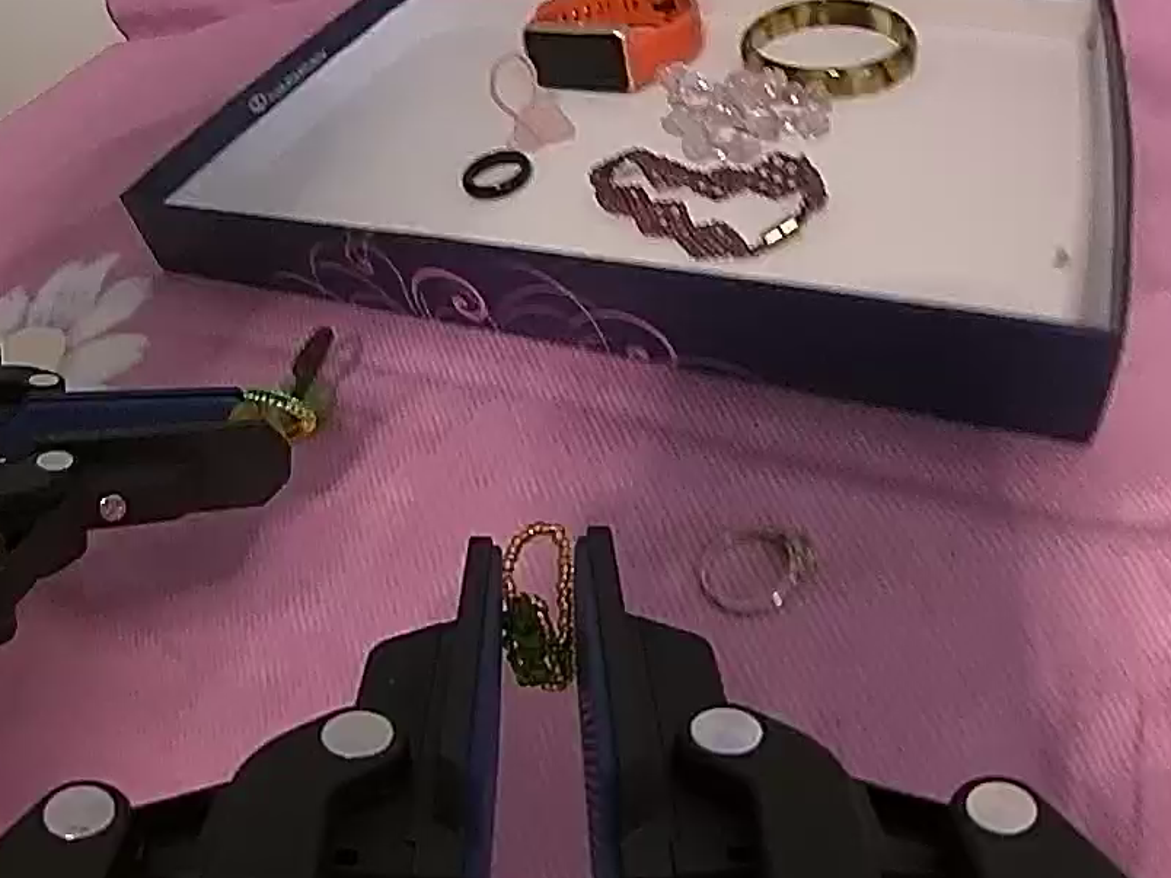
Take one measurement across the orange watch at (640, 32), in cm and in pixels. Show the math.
Physical size ≈ 6.4 cm
Opposite edges: (527, 56), (703, 20)
Apparent size = √((703 - 527)² + (56 - 20)²) = 180 px
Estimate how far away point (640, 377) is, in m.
0.20
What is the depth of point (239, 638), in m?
0.18
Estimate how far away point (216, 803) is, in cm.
6.8
